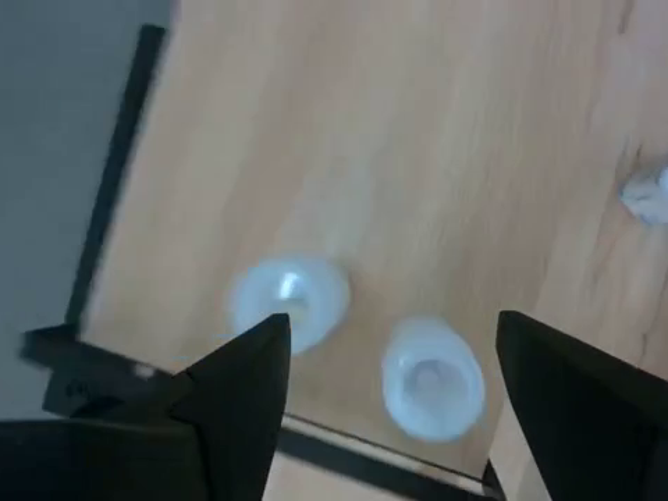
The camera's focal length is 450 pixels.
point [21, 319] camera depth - 125.3 cm
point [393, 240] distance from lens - 19.8 cm
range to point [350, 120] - 20.1 cm
